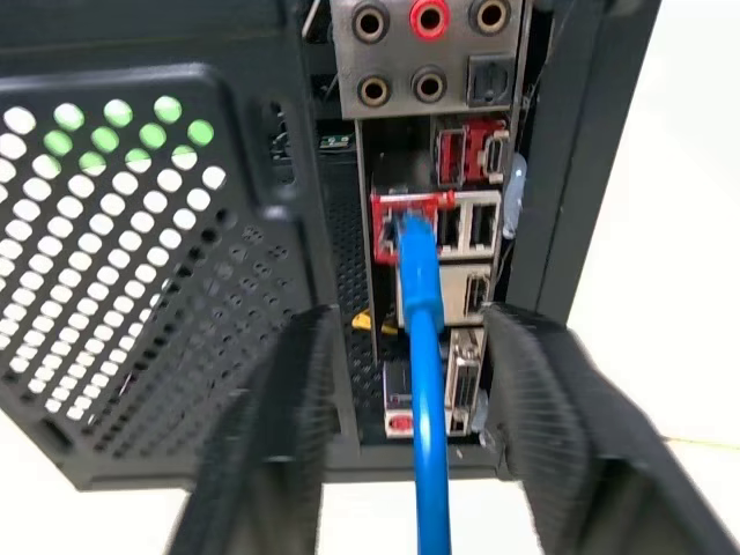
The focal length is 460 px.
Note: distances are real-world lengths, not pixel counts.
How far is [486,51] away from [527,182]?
3.3 centimetres

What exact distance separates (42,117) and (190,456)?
0.439 ft

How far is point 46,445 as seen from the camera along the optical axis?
0.173 meters

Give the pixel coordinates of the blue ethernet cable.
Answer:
(424, 348)

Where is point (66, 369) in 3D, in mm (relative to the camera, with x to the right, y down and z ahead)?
(-96, 29, 145)

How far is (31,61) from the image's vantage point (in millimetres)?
90

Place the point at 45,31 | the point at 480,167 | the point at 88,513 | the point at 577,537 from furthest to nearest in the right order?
the point at 88,513
the point at 480,167
the point at 45,31
the point at 577,537

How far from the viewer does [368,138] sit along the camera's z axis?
0.359 feet

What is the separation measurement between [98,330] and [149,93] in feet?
0.252

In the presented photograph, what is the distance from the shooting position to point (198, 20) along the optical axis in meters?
0.086

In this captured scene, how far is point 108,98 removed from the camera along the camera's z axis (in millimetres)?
94

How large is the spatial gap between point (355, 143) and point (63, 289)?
0.091 meters

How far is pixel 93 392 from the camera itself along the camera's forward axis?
0.501ft

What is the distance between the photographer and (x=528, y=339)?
76 millimetres

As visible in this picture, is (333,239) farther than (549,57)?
Yes

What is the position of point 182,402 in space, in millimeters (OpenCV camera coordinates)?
(-64, 44, 159)

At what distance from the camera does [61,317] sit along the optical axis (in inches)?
5.19
